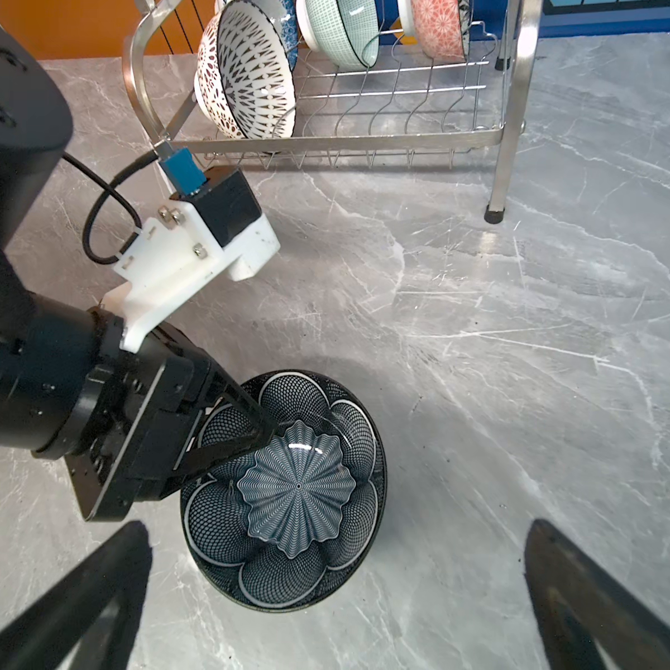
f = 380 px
> how far forward must the claw go to be level with the white lattice bowl near column 253, row 64
[cm]
Roughly 37.6 cm.
> Along the gripper frame's vertical axis, how far is the white lattice bowl near column 253, row 64 from where the gripper points, in cm?
Up by 13.9 cm.
> Give the up/down error between the gripper's forward axis and the dish rack near column 515, row 86, measured in the wrist camera view. [cm]
Up by 11.0 cm.
> What's the approach-axis offset to the dish rack near column 515, row 86 from the fingertips, in cm?
Roughly 22.7 cm.
